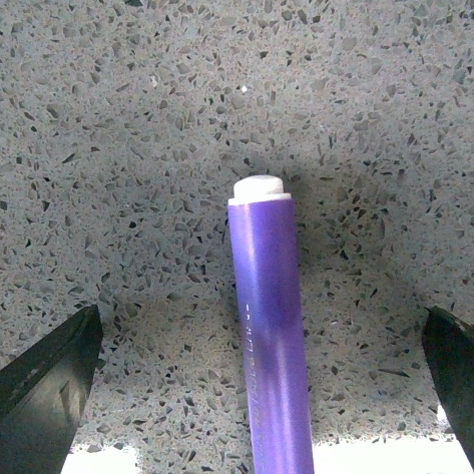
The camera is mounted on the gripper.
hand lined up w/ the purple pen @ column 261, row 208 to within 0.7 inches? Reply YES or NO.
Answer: NO
